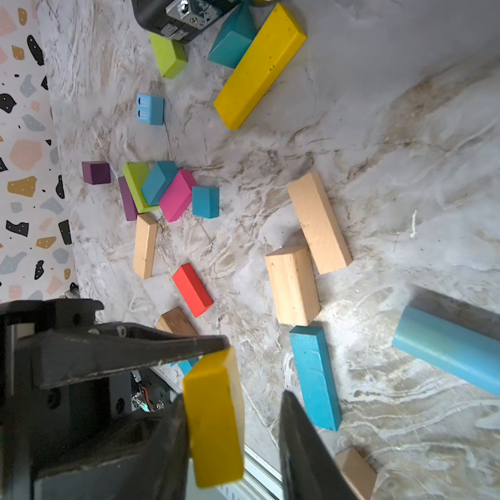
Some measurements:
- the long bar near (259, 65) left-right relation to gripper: right
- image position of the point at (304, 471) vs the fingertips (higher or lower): lower
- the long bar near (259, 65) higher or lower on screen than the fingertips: higher
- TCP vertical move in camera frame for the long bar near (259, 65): up
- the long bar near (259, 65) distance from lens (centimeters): 22.7
